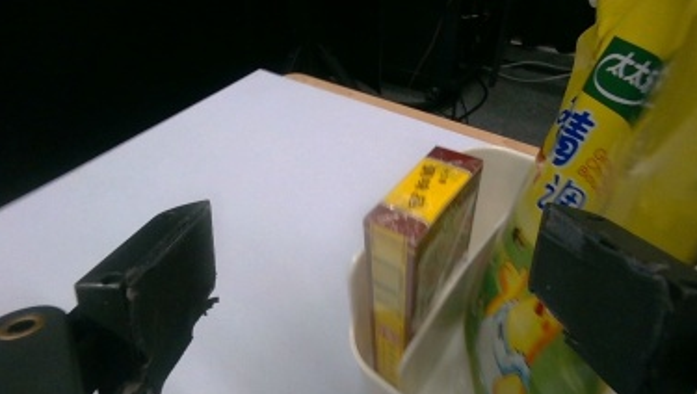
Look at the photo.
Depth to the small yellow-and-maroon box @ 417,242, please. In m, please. 0.157 m.
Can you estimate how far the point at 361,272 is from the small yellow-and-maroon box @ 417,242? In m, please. 0.040 m.
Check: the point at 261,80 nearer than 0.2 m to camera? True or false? False.
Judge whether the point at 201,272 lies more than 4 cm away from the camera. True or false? True.
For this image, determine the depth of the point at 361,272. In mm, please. 187 mm.
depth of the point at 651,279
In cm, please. 6.5 cm.
